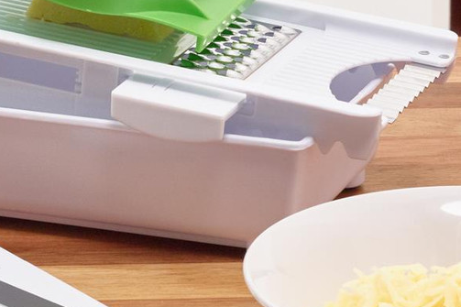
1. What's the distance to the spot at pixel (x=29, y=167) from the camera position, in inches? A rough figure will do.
44
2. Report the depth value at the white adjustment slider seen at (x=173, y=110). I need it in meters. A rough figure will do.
1.07
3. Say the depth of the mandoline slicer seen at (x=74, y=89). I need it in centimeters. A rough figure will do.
112
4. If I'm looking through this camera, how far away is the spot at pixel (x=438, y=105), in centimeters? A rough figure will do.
129
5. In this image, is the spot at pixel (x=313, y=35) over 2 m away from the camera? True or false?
false
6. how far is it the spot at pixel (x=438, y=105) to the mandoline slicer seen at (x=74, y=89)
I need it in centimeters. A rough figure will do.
25
